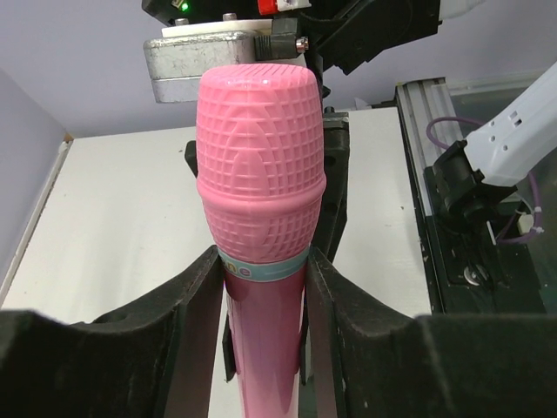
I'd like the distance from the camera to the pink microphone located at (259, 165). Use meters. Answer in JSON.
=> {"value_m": 0.102}
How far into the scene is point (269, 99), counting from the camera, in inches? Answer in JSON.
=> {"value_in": 3.8}
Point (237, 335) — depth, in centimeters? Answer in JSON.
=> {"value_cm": 15.4}
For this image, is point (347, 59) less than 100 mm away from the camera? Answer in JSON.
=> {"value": false}
